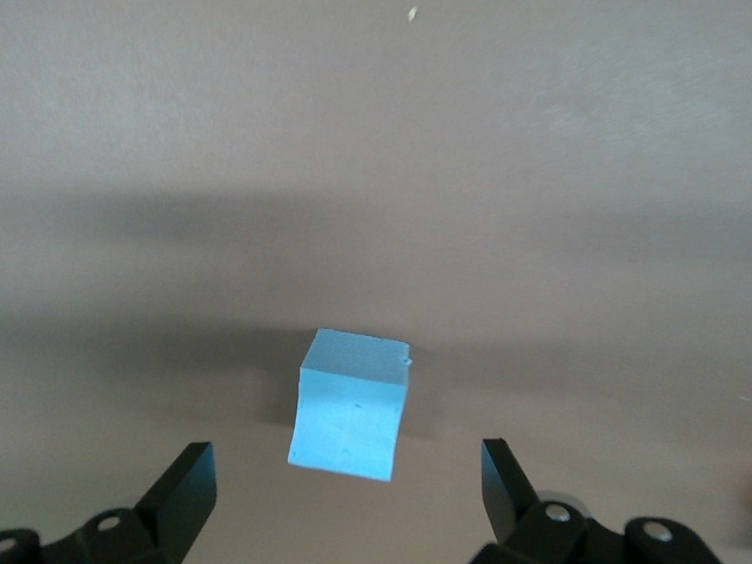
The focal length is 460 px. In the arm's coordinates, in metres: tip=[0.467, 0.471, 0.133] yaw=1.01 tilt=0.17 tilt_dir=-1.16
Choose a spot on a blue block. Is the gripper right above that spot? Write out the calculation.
Blue block: pixel (349, 405)
Spot straight below the gripper: (379, 326)
Error right in the picture ≈ -0.010 m
Error up in the picture ≈ -0.019 m
Picture right, in the arm's axes = (cos(yaw), sin(yaw)) = (cos(1.01), sin(1.01)) = (0.532, 0.847)
Picture up, in the arm's axes = (-sin(yaw), cos(yaw)) = (-0.847, 0.532)
Move = error right * picture right + error up * picture up = -0.010 * (0.532, 0.847) + (-0.019) * (-0.847, 0.532) = (0.011, -0.019) m
New position = tip + move = (0.467, 0.471) + (0.011, -0.019) = (0.478, 0.452) m
Distance to move = sqrt(0.011^2 + (-0.019)^2) = 0.022 m
Lined up (within 0.02 m)? 0.022 >= 0.02, so no
